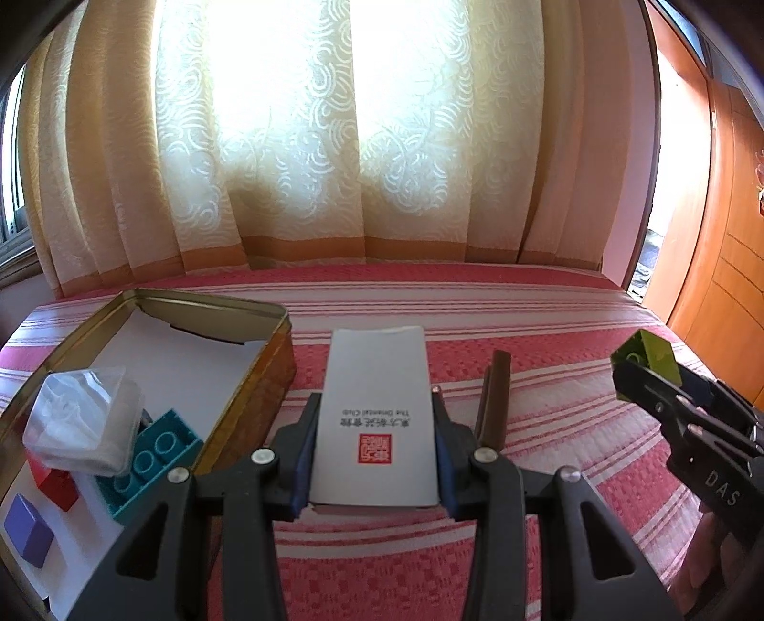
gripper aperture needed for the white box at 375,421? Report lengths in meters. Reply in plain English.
The white box at 375,421 is approximately 0.040 meters in width.
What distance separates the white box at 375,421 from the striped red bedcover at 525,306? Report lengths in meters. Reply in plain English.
The straight-line distance between the white box at 375,421 and the striped red bedcover at 525,306 is 0.308 meters.
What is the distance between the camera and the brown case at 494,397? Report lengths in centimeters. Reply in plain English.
From the viewpoint of this photo, the brown case at 494,397 is 17.0 centimeters away.
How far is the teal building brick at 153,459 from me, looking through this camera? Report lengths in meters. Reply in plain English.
The teal building brick at 153,459 appears at a camera distance of 0.095 meters.
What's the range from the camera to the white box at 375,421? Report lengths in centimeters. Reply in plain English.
The white box at 375,421 lies at roughly 9.6 centimeters from the camera.
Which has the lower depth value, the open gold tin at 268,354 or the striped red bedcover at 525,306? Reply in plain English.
Checking the open gold tin at 268,354 against the striped red bedcover at 525,306, the one with less depth is the open gold tin.
